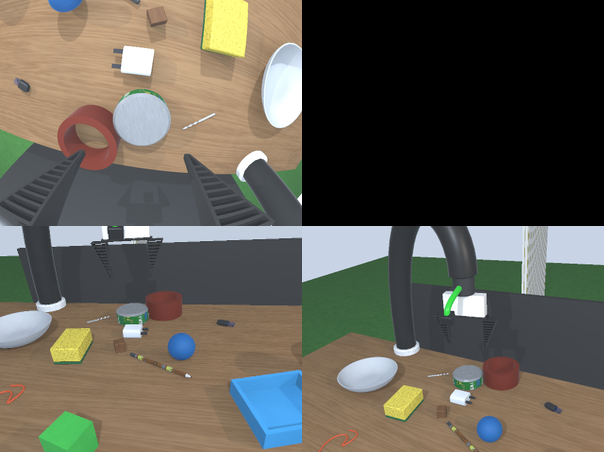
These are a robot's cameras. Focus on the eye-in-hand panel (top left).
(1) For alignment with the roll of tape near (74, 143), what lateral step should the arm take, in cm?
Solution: 11.8 cm left or so.
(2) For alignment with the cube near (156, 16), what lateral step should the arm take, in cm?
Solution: 2.6 cm right or so.
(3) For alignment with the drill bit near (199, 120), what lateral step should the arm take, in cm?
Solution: 10.4 cm right or so.
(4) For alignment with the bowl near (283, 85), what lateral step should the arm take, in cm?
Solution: 30.4 cm right or so.
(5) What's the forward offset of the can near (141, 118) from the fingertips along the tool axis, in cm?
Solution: 8.5 cm in the pointing direction.
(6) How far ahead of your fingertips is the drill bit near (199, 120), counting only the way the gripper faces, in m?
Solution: 0.119 m ahead.
